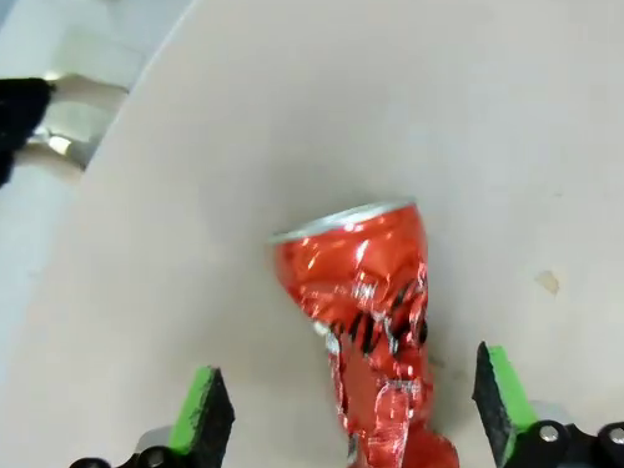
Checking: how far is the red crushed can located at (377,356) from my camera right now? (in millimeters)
~136 mm
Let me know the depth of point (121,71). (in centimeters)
~105.9 cm
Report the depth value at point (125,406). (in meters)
~0.196 m
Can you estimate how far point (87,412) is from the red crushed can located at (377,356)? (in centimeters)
~15.7 cm
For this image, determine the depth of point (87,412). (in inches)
~7.8 in
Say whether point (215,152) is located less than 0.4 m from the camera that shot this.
Yep
